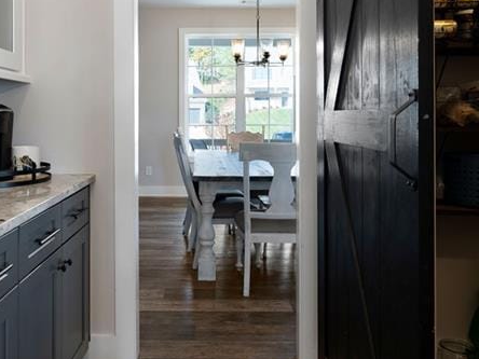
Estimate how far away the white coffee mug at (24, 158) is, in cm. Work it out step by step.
Opposite edges: (12, 158), (40, 158)
Physical size ≈ 12.2 cm
Size in pixels = 40 − 12 = 28 px
Focal length ≈ 480 px
Depth = focal length × physical size / size in pixels = 480 × 12.2 / 28 = 209.1 cm
